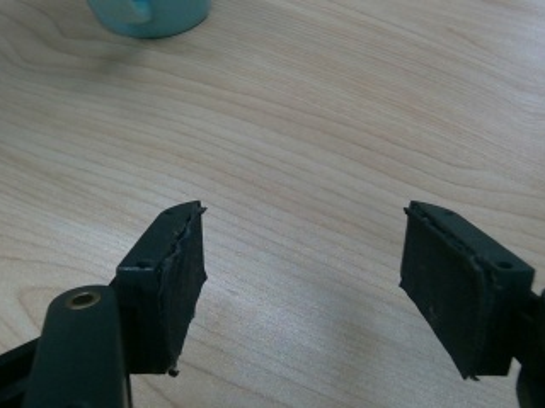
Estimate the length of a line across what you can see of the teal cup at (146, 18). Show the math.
Actual span ≈ 5.6 cm
Endpoints: (97, 18), (205, 18)
Span in the image = 205 - 97 = 108 px
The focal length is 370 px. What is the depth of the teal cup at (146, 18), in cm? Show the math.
Distance = focal length * actual span / span in the image = 370 * 5.6 / 108 = 19.2 cm
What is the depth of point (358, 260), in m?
0.139
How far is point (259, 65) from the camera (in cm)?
19.2
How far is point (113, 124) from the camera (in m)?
0.169
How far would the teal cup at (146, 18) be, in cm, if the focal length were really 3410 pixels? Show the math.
Distance = focal length * actual span / span in the image = 3410 * 5.6 / 108 = 176.8 cm
